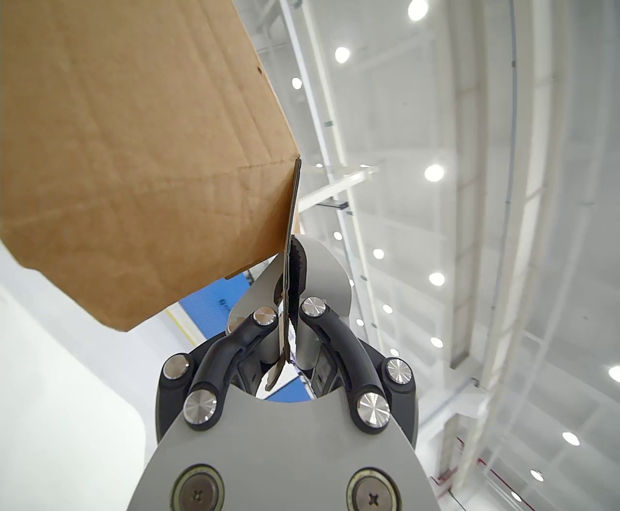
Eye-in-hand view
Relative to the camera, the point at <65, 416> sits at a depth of 30.9 centimeters.
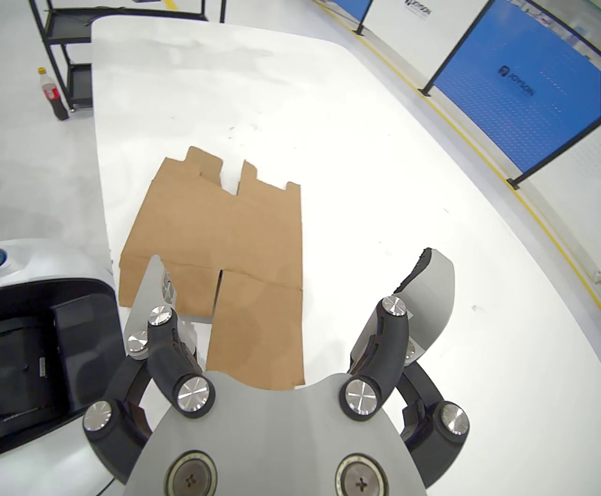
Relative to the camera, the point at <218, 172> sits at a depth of 25.8 centimeters.
